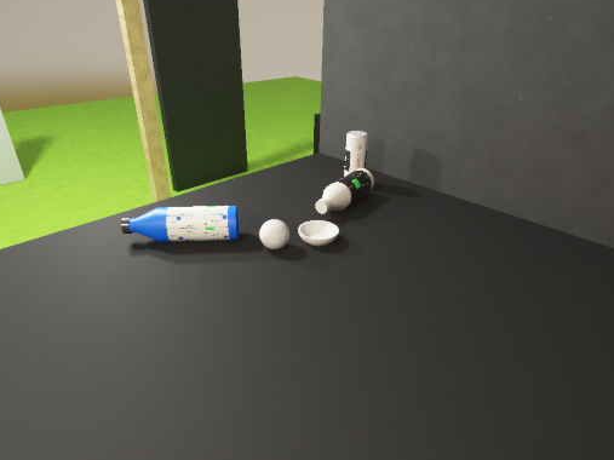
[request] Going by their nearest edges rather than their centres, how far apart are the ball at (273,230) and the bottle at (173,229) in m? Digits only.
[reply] 0.044
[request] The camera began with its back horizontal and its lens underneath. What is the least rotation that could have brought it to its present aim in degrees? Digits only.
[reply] 62
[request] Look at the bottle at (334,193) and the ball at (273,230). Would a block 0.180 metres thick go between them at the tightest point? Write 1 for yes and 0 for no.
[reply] 0
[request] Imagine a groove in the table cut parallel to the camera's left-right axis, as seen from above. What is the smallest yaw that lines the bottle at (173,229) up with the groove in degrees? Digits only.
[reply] 5
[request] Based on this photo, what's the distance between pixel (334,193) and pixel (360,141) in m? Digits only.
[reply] 0.187
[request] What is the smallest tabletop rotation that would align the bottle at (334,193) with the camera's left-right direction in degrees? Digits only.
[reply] 56
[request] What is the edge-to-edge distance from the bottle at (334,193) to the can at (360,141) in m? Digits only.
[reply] 0.010
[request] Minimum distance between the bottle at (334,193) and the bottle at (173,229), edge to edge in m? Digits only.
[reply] 0.169
